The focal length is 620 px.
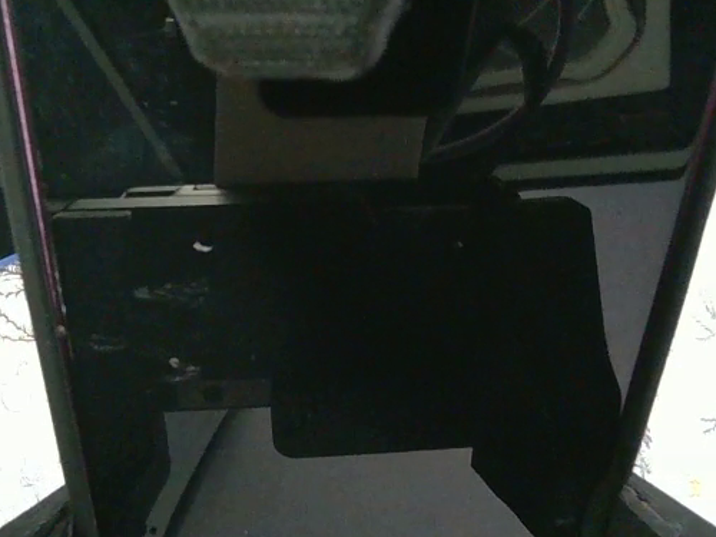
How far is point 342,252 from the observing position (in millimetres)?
75

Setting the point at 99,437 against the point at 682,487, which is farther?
the point at 682,487

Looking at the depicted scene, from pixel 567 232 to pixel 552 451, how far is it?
3.0cm

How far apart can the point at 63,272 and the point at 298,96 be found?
1.35 inches

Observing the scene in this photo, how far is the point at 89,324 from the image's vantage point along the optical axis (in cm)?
7.3

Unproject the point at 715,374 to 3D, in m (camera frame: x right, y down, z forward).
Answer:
(0.192, 0.057, 0.334)

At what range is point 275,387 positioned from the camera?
0.257 feet

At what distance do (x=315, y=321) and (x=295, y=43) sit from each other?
0.123 ft

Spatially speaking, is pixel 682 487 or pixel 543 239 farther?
pixel 682 487

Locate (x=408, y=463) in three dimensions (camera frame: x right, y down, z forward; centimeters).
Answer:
(0.7, 2.7, 8.5)

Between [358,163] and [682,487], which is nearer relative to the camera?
[358,163]

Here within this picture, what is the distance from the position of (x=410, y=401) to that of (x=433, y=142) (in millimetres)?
33

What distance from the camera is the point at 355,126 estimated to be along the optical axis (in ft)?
0.238

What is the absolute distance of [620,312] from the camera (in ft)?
0.254

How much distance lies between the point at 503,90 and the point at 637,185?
2.0 cm

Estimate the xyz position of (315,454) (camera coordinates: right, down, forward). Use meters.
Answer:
(-0.006, 0.025, 0.082)

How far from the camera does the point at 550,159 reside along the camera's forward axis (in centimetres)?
7.5

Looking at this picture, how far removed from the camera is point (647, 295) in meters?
0.076

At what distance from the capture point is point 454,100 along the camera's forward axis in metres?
0.073

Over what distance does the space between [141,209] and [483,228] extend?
0.041 m

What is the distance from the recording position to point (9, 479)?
186 millimetres
